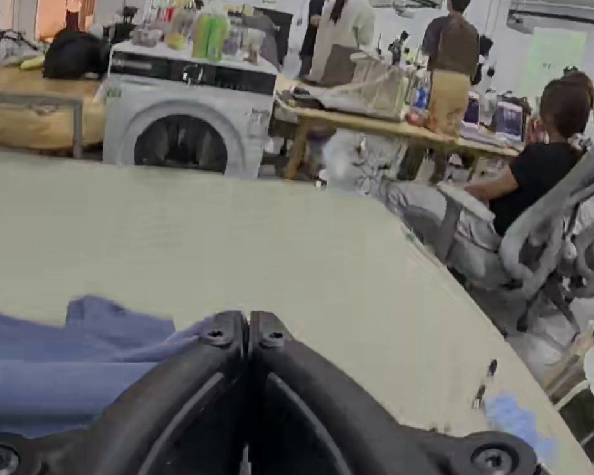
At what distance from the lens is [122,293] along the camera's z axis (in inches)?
19.79

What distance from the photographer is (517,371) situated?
1.849 feet

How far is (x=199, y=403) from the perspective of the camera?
7.7 centimetres

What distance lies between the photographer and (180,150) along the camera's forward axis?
1.227 metres

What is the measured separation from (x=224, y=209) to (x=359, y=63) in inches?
35.47

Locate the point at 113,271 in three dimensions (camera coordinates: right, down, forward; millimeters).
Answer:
(-296, 66, 537)

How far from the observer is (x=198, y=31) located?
38.82 inches

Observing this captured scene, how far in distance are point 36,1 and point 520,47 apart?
8574 millimetres

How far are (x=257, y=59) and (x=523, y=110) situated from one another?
1.593 metres

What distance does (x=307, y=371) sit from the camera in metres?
0.085

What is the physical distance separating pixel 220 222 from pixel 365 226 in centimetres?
37.1

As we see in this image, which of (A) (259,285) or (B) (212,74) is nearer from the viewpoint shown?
(A) (259,285)

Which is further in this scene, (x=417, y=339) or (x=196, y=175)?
(x=196, y=175)

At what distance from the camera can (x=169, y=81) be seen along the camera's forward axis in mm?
1029

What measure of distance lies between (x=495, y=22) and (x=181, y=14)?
622.4 cm

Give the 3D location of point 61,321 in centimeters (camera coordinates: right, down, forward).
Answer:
(-31.6, 13.2, 41.7)

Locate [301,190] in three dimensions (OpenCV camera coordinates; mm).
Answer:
(13, -134, 1011)

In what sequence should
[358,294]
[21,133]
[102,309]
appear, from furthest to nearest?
[21,133] → [358,294] → [102,309]

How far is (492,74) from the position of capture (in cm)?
331.6

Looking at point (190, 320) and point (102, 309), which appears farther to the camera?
point (190, 320)

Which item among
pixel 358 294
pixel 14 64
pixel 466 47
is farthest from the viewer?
pixel 466 47

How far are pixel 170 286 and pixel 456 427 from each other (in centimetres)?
48.4

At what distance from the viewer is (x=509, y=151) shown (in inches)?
60.14
